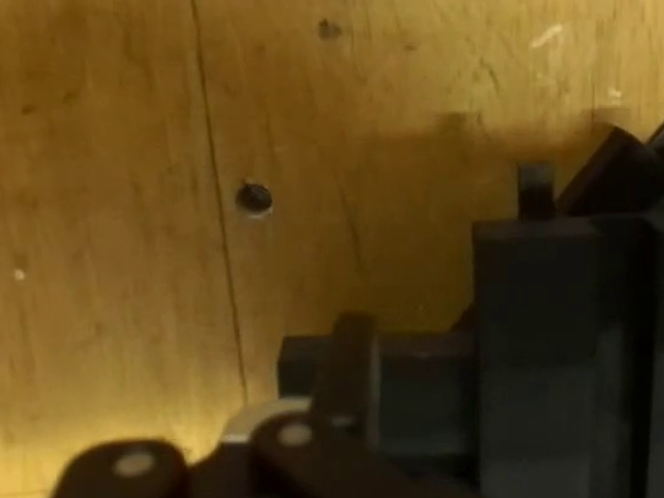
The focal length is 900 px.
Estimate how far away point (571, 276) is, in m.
0.186
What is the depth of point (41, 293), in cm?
24.0
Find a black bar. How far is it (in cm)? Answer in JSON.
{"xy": [539, 261], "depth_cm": 18.5}
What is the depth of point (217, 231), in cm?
23.9
